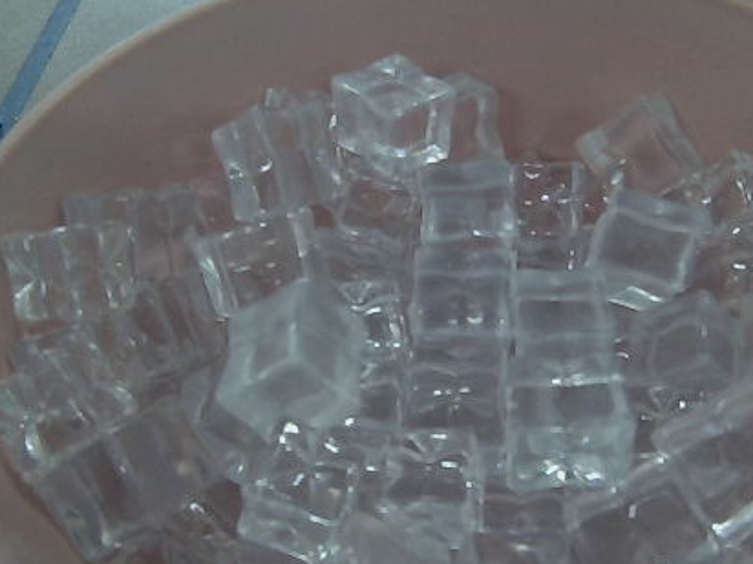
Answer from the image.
Prompt: Suppose a camera move to centre the pink bowl at (576, 35) is too large. Which side of centre will the pink bowl at (576, 35) end up on, right or left?
Response: left

Prompt: To get rid of the ice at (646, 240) with a single half-width crop, which side should I cut away, left or right?
Response: right

Prompt: To hold on to the ice for as long as possible while panning, which way should the camera go, left or right?
Response: right

